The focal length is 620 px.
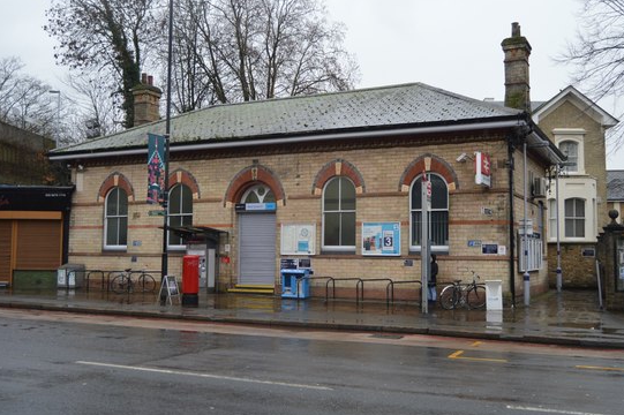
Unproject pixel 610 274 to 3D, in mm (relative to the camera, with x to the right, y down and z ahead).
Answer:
(8320, 1879, 17020)

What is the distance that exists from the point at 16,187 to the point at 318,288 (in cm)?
1375

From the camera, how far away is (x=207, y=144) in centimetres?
2177

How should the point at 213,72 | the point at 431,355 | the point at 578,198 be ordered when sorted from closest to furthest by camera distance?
the point at 431,355
the point at 578,198
the point at 213,72

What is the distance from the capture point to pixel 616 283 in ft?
55.0

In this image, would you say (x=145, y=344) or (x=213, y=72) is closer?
(x=145, y=344)

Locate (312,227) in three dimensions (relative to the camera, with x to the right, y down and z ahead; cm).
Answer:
(0, 67, 2051)

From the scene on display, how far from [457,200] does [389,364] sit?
9.63 meters

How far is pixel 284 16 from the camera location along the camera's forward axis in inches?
1563

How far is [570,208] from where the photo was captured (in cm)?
3216

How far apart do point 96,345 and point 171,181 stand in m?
12.6

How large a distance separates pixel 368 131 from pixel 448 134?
2433 millimetres

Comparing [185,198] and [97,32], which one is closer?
[185,198]

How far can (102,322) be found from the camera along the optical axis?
15426 millimetres

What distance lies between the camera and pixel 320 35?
130ft

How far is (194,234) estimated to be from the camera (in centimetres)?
2156

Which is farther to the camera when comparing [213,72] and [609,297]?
[213,72]

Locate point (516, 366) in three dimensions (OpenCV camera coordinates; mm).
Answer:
(3259, 2531, 9795)

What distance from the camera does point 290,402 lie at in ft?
23.2

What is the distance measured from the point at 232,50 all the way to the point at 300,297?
2350 centimetres

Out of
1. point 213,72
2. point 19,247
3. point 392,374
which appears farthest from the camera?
point 213,72

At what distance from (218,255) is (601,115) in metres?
23.0

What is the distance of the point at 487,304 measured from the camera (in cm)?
1662
